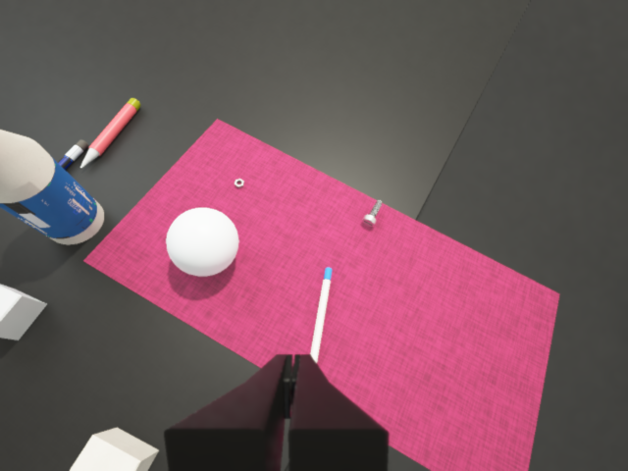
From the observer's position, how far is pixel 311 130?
429mm

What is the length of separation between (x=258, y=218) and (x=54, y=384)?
239mm

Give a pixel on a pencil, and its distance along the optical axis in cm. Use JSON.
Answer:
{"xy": [321, 314], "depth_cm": 32.1}

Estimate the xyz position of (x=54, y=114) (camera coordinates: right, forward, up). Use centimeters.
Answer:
(-32.3, 39.5, 15.1)

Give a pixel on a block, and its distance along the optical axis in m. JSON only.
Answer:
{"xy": [17, 312], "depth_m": 0.275}

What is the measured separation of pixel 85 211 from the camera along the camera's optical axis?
0.314 metres

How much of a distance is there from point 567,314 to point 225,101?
1390 millimetres

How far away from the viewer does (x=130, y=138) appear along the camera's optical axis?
0.392m

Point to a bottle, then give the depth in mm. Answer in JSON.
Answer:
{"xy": [44, 192], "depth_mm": 263}

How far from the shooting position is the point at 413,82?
0.490 meters

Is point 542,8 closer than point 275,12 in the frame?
No

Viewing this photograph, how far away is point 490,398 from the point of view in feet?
1.024

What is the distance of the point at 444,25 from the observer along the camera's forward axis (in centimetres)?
56.1

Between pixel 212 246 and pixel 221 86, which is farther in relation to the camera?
pixel 221 86

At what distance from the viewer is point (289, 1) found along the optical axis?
54.1 centimetres

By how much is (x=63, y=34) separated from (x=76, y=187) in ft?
1.034

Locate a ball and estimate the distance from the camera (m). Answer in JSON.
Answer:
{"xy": [202, 241], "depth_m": 0.280}

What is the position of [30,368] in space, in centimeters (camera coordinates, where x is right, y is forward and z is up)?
(-25.1, 28.2, -11.8)

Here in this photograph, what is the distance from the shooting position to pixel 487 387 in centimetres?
31.6

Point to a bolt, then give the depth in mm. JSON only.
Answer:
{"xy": [372, 215], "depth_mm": 371}

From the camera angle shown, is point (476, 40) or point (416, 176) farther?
point (476, 40)

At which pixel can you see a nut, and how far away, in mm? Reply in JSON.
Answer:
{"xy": [237, 182], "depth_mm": 380}

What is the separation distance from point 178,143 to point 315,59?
0.820 feet
